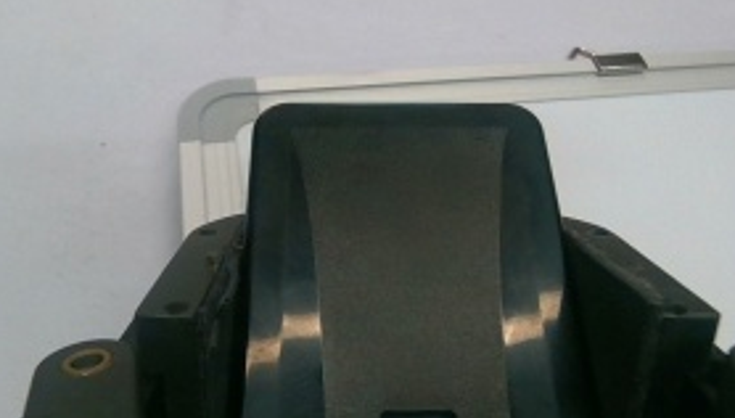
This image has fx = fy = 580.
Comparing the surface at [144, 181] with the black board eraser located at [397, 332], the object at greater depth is the surface at [144, 181].
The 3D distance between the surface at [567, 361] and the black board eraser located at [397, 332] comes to 0.9 inches.
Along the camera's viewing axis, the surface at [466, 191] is 3.5 inches out.
